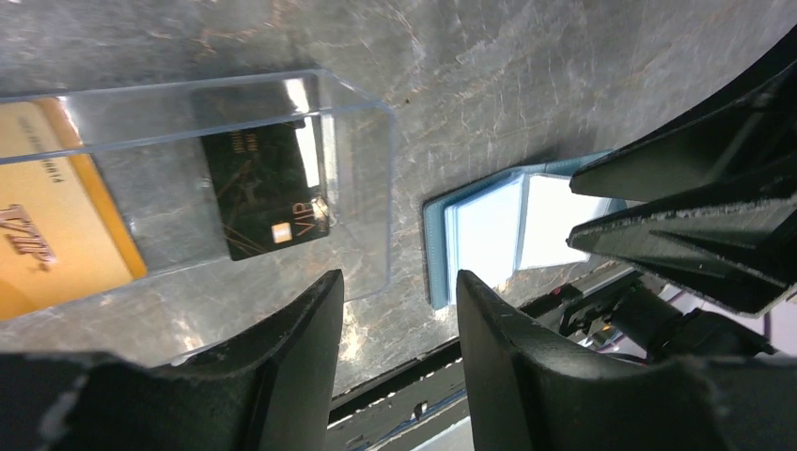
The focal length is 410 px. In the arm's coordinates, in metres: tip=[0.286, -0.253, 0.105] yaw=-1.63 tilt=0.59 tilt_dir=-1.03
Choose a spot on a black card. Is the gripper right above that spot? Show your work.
Black card: at (267, 178)
Where the gripper would land: (316, 181)
Offset right in the picture ≈ -0.026 m
Offset up in the picture ≈ 0.010 m
Picture right, in the arm's axes = (cos(yaw), sin(yaw)) = (cos(-1.63), sin(-1.63)) = (-0.059, -0.998)
Picture up, in the arm's axes = (-sin(yaw), cos(yaw)) = (0.998, -0.059)
Move = offset right × picture right + offset up × picture up = -0.026 × (-0.059, -0.998) + 0.010 × (0.998, -0.059) = (0.012, 0.025) m
Target = tip + move = (0.286, -0.253) + (0.012, 0.025) = (0.298, -0.228) m
Distance to move = √(0.012² + 0.025²) = 0.028 m
Lined up (within 0.02 m)? 0.028 ≥ 0.02, so no
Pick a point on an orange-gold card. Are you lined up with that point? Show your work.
Orange-gold card: at (70, 257)
Where the gripper would land: (316, 181)
Offset right in the picture ≈ -0.115 m
Offset up in the picture ≈ -0.011 m
Picture right, in the arm's axes = (cos(yaw), sin(yaw)) = (cos(-1.63), sin(-1.63)) = (-0.059, -0.998)
Picture up, in the arm's axes = (-sin(yaw), cos(yaw)) = (0.998, -0.059)
Move = offset right × picture right + offset up × picture up = -0.115 × (-0.059, -0.998) + (-0.011) × (0.998, -0.059) = (-0.004, 0.115) m
Target = tip + move = (0.286, -0.253) + (-0.004, 0.115) = (0.282, -0.138) m
Distance to move = √((-0.004)² + 0.115²) = 0.115 m
Lined up (within 0.02 m)? 0.115 ≥ 0.02, so no
